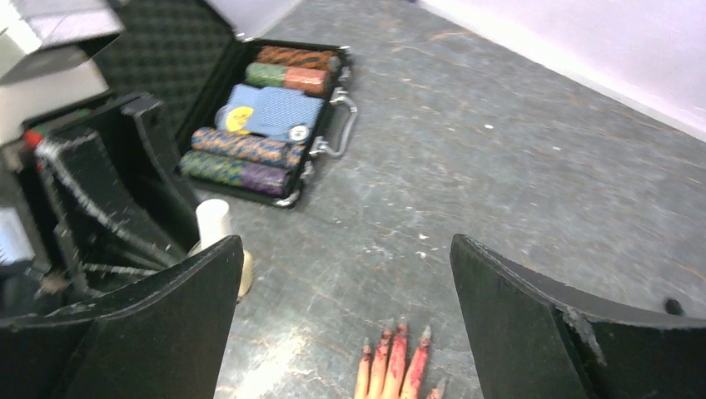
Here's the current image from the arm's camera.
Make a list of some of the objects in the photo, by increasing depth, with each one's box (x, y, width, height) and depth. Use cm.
- white plastic cylinder: [196, 199, 37, 51]; 18.2 cm
- orange red tapered stick: [354, 337, 17, 62]; 40.5 cm
- black poker chip case: [94, 0, 264, 208]; 57.8 cm
- yellow round chip: [226, 106, 27, 29]; 58.1 cm

